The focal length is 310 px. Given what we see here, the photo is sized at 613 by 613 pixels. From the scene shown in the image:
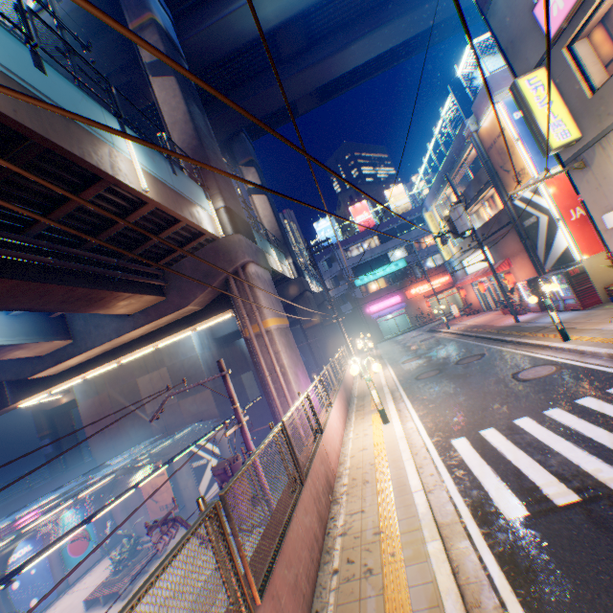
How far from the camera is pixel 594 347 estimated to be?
9602 mm

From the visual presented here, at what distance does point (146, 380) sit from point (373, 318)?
29599mm

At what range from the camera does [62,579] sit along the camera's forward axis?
366 cm

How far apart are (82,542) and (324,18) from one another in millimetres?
43272

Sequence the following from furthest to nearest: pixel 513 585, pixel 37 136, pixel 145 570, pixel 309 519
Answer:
pixel 145 570, pixel 37 136, pixel 309 519, pixel 513 585

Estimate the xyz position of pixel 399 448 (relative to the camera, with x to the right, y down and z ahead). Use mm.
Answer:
(2438, 3713, 8000)

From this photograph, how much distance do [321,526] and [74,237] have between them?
11.0 m

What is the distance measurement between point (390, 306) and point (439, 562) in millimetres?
41799

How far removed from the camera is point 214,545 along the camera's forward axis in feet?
9.68

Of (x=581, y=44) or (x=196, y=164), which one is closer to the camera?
(x=196, y=164)

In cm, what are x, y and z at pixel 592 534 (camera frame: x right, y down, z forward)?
(369, 295, 396)

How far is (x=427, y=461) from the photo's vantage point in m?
7.27

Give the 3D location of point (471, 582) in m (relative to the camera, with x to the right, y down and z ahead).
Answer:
(2.13, 3.56, 3.94)

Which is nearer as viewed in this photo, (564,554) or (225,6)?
(564,554)

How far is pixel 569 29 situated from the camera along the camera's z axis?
8.12 meters

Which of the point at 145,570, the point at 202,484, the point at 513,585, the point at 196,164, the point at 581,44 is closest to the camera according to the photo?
the point at 196,164

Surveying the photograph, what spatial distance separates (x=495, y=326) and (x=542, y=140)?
13.1 m

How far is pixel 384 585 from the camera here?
4.15 m

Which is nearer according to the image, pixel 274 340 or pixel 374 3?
pixel 274 340

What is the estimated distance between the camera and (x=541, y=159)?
15250mm

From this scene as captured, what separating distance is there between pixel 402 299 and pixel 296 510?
41.7 meters

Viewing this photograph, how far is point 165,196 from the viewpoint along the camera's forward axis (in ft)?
34.0

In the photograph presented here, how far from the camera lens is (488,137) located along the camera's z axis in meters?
17.4
